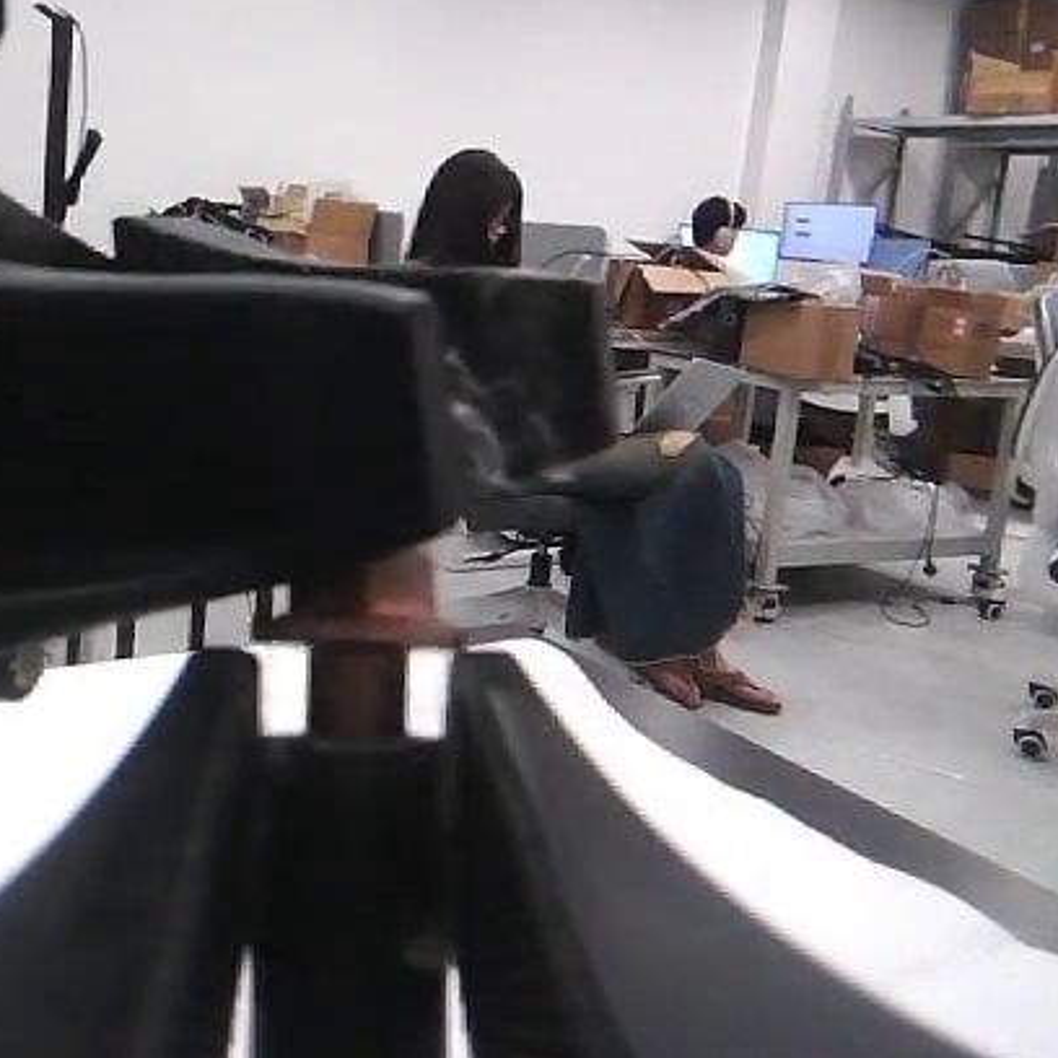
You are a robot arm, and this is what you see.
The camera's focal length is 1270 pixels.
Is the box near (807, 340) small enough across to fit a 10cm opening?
no
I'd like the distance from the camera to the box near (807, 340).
~349cm
